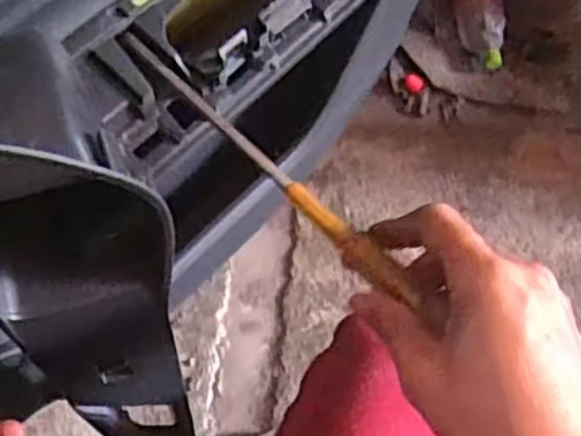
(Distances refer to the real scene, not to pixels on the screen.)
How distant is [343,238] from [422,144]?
1.06m

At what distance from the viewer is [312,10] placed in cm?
50.8

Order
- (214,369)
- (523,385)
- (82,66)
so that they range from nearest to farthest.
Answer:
(523,385), (82,66), (214,369)

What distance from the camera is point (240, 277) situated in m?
1.31

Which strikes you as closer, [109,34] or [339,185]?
[109,34]

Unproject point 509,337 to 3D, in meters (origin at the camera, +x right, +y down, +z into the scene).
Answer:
(0.094, 0.052, 0.347)

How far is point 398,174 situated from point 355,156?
0.271 feet

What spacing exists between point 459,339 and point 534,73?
49.10 inches

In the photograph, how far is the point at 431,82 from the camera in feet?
4.92

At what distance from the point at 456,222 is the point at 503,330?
0.184 ft

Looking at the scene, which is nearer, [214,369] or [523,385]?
[523,385]

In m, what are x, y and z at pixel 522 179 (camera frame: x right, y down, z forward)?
(0.406, -0.066, 1.423)

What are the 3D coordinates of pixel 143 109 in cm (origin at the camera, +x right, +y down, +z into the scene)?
(-8.6, -6.3, 46.4)

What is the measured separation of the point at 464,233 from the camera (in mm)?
368

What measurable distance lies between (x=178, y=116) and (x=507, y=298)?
0.23 m

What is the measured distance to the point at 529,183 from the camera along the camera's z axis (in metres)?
1.42

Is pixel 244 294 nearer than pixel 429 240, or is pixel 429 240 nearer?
pixel 429 240

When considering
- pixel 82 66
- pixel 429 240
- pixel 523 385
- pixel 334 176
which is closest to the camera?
pixel 523 385

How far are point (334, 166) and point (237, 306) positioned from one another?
0.30 metres

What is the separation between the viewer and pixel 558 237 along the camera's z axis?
4.537 ft

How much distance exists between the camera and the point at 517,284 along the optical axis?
0.35m

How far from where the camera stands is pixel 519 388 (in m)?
0.34

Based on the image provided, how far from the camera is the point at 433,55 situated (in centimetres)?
149.9
